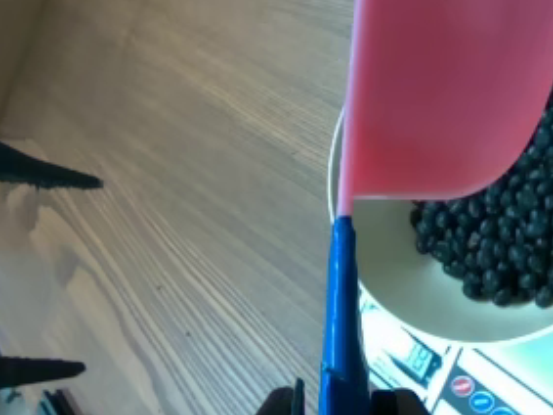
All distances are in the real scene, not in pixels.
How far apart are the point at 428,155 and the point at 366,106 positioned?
0.59 inches

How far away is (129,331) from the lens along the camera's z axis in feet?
2.082

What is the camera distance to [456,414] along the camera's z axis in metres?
0.355

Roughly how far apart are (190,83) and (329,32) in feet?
0.586

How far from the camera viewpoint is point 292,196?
19.76 inches

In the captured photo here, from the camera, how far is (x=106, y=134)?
724 millimetres

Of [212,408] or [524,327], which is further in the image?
[212,408]

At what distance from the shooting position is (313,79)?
0.503m

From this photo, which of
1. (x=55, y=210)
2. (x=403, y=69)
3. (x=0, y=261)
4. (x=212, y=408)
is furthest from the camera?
(x=0, y=261)

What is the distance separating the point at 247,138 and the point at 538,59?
44.8 centimetres

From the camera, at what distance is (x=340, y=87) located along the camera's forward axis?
0.480 m

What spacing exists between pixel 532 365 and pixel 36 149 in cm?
69.8

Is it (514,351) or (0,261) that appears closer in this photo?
(514,351)

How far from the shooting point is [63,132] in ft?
2.617

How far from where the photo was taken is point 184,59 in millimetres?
636

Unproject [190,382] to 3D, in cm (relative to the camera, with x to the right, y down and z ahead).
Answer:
(-7.2, 14.9, 55.8)

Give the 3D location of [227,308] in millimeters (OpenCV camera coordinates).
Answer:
(-39, 83, 537)

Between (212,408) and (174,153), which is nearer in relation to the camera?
(212,408)

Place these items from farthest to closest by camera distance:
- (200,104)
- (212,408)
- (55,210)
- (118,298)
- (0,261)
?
(0,261) → (55,210) → (118,298) → (200,104) → (212,408)

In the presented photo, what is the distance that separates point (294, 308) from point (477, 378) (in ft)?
0.557

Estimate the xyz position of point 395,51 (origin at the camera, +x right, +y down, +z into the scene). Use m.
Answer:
(0.021, -0.027, 0.109)

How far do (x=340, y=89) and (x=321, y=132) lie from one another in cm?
3.6

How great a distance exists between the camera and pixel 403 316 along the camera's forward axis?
0.973 feet
